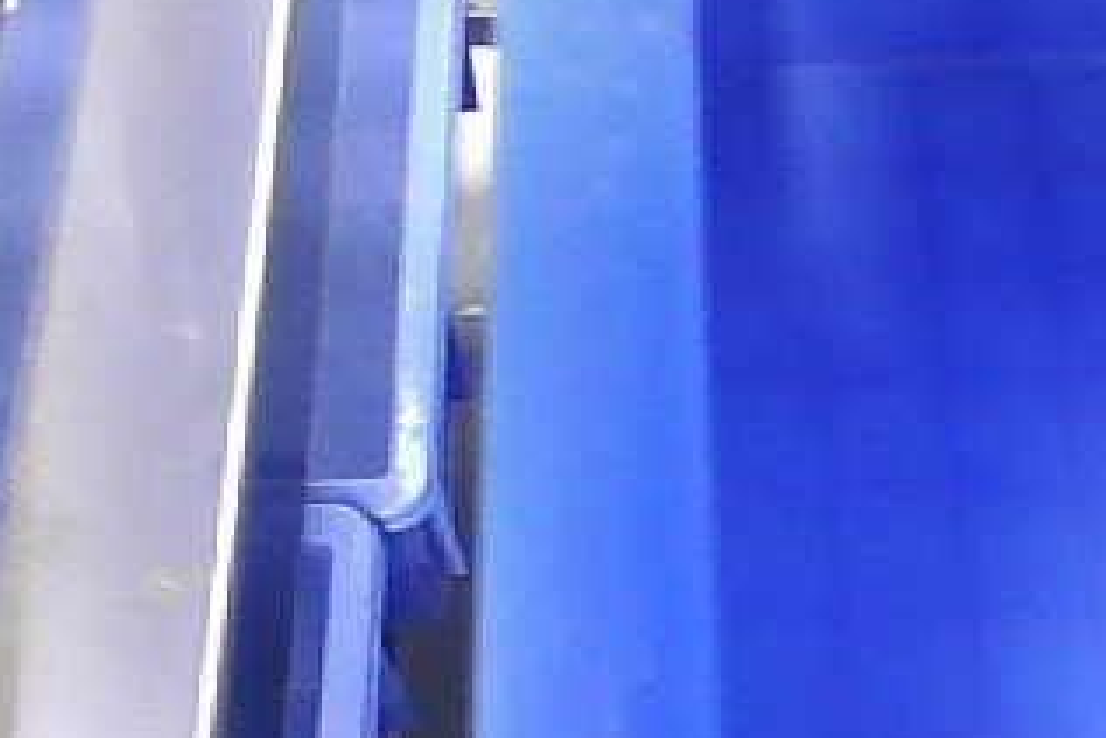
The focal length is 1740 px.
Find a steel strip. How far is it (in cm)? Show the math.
Position in the image: (145, 278)
Opposite edges: (24, 402), (244, 440)
Apparent span = √((244 - 24)² + (440 - 402)²) = 223 px
Actual span ≈ 3.6 cm
Depth = focal length · actual span / apparent span = 1740 · 3.6 / 223 = 28.1 cm
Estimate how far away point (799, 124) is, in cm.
32.3
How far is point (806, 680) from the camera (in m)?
0.284
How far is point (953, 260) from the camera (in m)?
0.312
